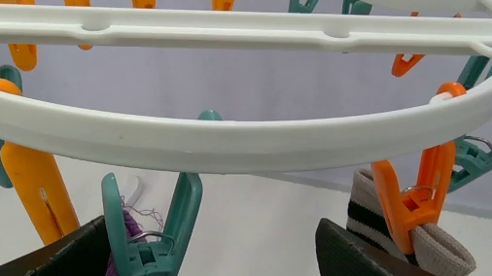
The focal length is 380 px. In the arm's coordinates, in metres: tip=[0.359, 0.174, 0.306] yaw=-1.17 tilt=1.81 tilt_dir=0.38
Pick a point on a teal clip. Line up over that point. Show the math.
Teal clip: at (143, 261)
Spot straight below the gripper: below the picture
Offset right in the picture ≈ -0.022 m
Offset up in the picture ≈ -0.022 m (measured parallel to the ground, though from here the point appears above the landing spot)
Picture right, in the arm's axes = (cos(yaw), sin(yaw)) = (cos(-1.17), sin(-1.17)) = (0.390, -0.921)
Picture up, in the arm's axes = (-sin(yaw), cos(yaw)) = (0.921, 0.390)
Move = offset right · picture right + offset up · picture up = -0.022 · (0.390, -0.921) + (-0.022) · (0.921, 0.390) = (-0.029, 0.012) m
New position = tip + move = (0.359, 0.174) + (-0.029, 0.012) = (0.330, 0.186) m
Length of the move = √((-0.029)² + 0.012²) = 0.031 m
Already lined up (within 0.02 m)? 0.031 ≥ 0.02, so no
